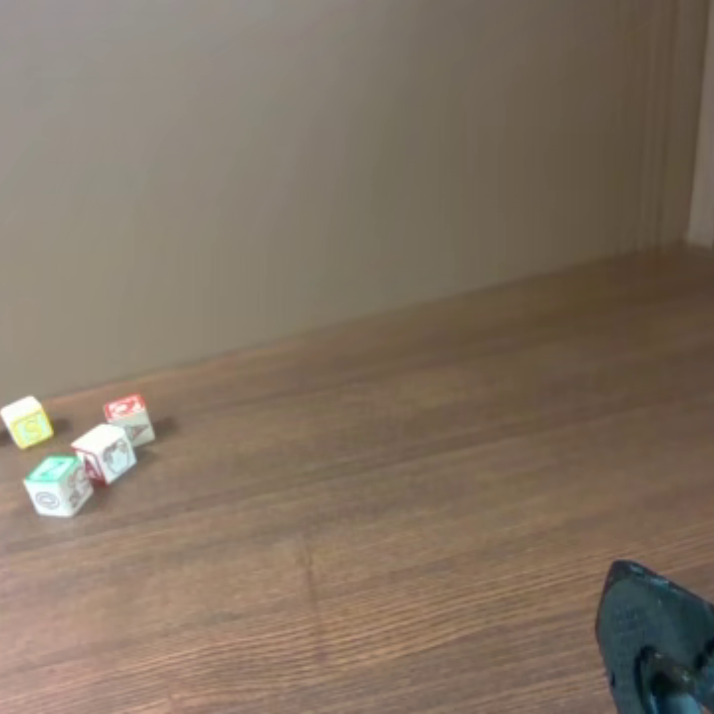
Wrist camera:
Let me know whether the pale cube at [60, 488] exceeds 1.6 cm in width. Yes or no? yes
